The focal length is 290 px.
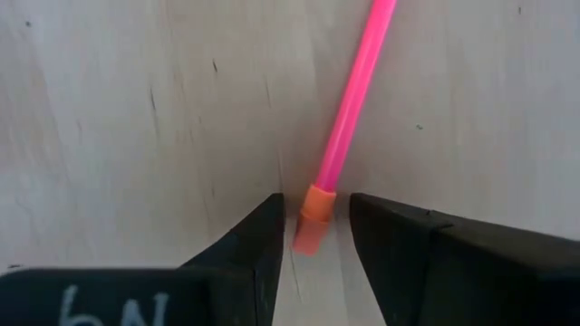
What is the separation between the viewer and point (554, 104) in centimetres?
10.4

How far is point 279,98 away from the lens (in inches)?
3.99

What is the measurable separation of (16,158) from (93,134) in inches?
1.16

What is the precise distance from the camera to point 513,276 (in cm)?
3.9

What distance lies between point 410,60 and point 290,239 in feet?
0.254

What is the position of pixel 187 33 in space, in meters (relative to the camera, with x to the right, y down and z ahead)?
(-0.035, -0.043, 0.098)

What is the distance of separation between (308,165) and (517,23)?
8.8cm

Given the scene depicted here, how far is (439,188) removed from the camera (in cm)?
10.8

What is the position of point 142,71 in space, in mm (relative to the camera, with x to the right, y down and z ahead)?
(-51, -30, 99)

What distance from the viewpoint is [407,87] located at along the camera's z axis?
102mm

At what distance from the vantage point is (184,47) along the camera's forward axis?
0.098m

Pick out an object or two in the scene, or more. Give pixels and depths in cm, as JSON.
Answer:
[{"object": "pink pencil", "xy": [349, 108], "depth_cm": 10.0}]

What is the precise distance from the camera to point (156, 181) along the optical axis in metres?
0.105

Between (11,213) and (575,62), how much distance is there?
210 millimetres

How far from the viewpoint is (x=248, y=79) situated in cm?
10.0
